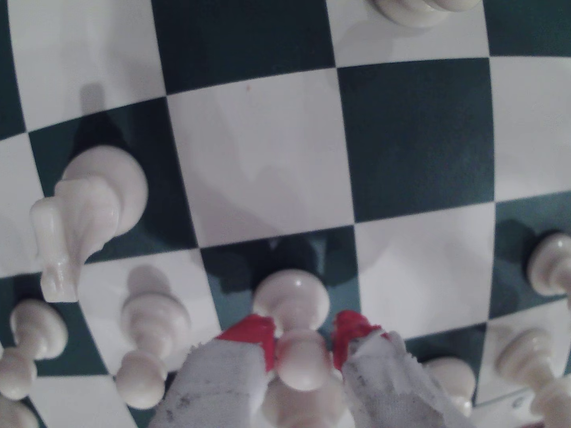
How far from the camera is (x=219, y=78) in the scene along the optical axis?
10.1 cm

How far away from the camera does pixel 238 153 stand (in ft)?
0.352

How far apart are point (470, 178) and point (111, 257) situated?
0.298ft

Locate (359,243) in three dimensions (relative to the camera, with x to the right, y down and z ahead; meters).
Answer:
(0.018, 0.007, 0.118)

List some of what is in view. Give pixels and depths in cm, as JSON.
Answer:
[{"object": "pawn", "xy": [292, 304], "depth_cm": 11.2}]

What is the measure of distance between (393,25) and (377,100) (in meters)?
0.018

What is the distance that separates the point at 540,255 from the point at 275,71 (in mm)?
85

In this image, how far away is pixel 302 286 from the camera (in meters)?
0.113

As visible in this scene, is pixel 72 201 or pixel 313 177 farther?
pixel 313 177

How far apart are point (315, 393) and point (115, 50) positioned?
0.338ft

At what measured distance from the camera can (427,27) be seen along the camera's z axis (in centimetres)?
9.8

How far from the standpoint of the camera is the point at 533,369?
0.125 meters

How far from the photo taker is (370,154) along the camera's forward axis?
109 mm

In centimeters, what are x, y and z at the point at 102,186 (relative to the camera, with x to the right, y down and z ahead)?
(-3.6, -0.6, 9.2)

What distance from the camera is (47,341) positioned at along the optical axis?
117 mm

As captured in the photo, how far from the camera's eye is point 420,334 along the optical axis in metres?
0.130

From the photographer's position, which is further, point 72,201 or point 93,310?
point 93,310
